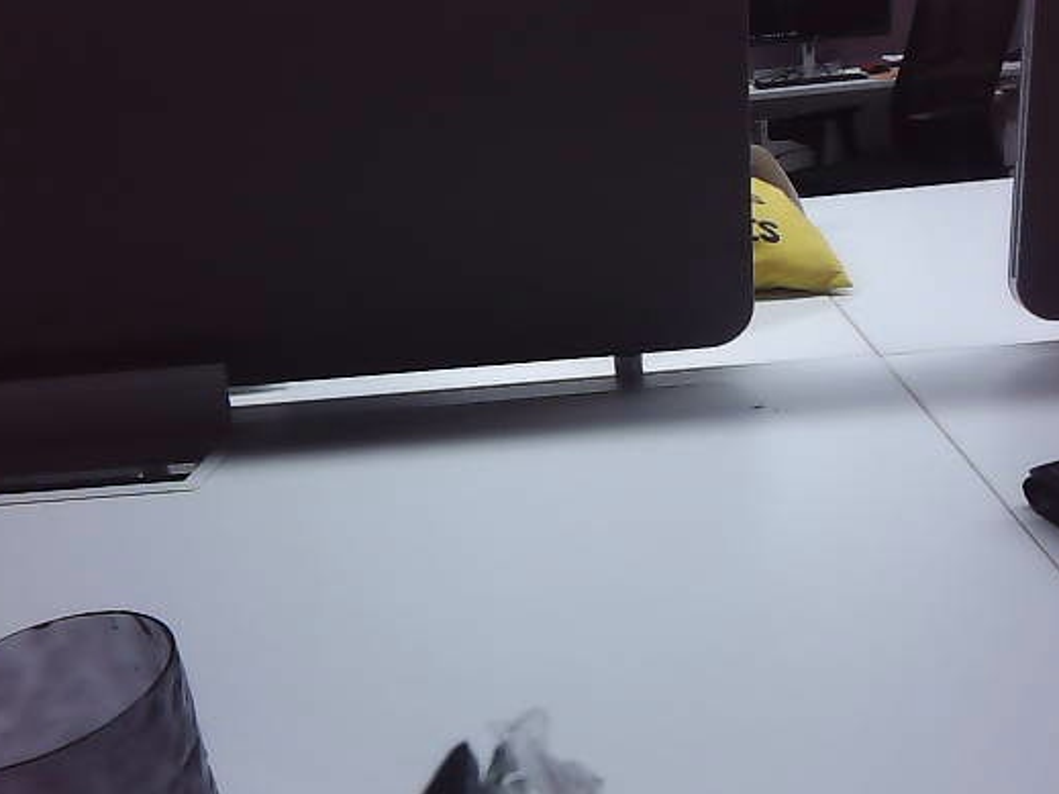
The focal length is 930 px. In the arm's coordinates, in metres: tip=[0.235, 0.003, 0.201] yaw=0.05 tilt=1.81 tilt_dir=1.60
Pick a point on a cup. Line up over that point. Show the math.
Cup: pixel (68, 756)
Spot straight below the gripper: below the picture
Gap right in the picture ≈ -0.143 m
Gap up in the picture ≈ 0.129 m
Picture right, in the arm's axes = (cos(yaw), sin(yaw)) = (cos(0.05), sin(0.05)) = (0.999, 0.050)
Picture up, in the arm's axes = (-sin(yaw), cos(yaw)) = (-0.050, 0.999)
Move = gap right × picture right + gap up × picture up = -0.143 × (0.999, 0.050) + 0.129 × (-0.050, 0.999) = (-0.149, 0.122) m
New position = tip + move = (0.235, 0.003) + (-0.149, 0.122) = (0.086, 0.125) m
Distance to move = √((-0.149)² + 0.122²) = 0.193 m
Already lined up (within 0.02 m)? 0.193 ≥ 0.02, so no
